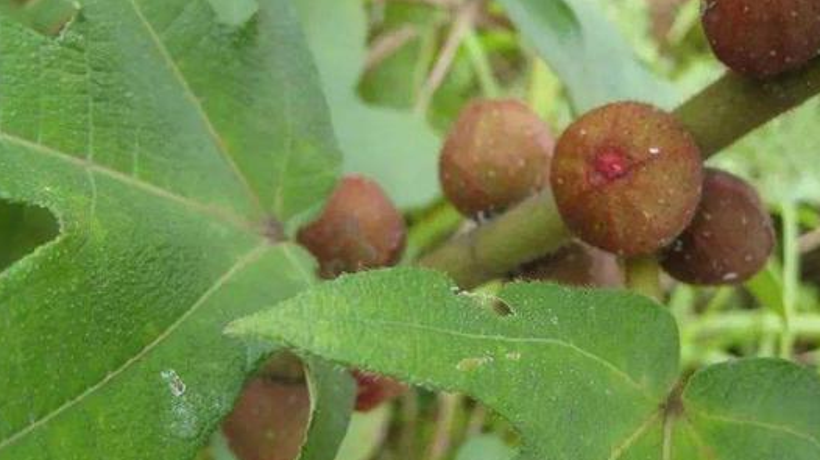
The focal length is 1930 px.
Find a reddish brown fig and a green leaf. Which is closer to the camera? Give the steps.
Reddish brown fig: at (627, 178), depth ≈ 19.0 cm
Green leaf: at (345, 61), depth ≈ 29.0 cm
Compare the depths: 19.0 < 29.0
Closer: reddish brown fig
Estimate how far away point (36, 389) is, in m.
0.167
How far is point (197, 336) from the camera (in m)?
0.185
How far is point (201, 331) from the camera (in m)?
0.186
